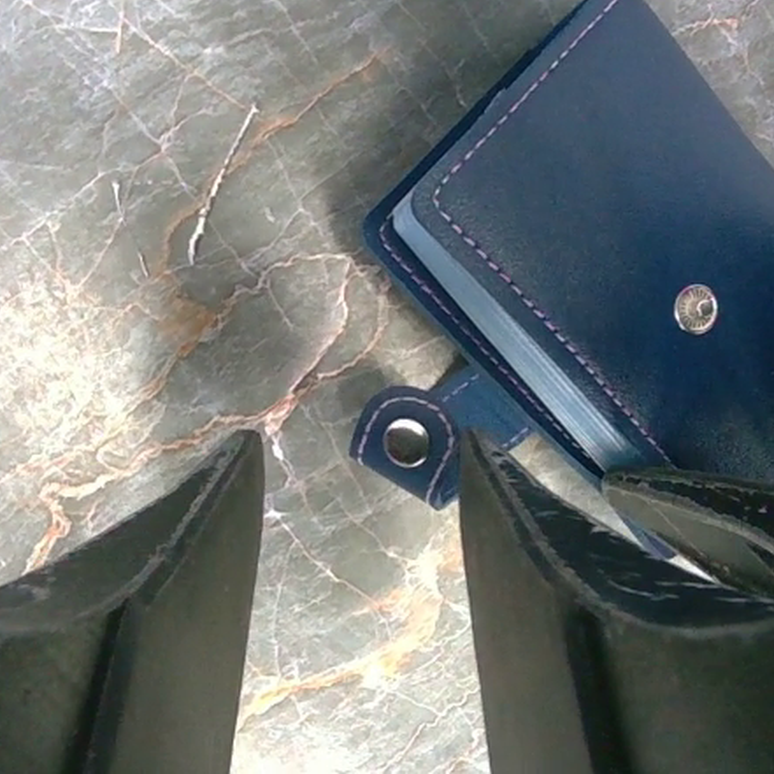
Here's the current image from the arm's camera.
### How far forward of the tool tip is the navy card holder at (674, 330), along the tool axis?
About 1 cm

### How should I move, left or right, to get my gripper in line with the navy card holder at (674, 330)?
Right

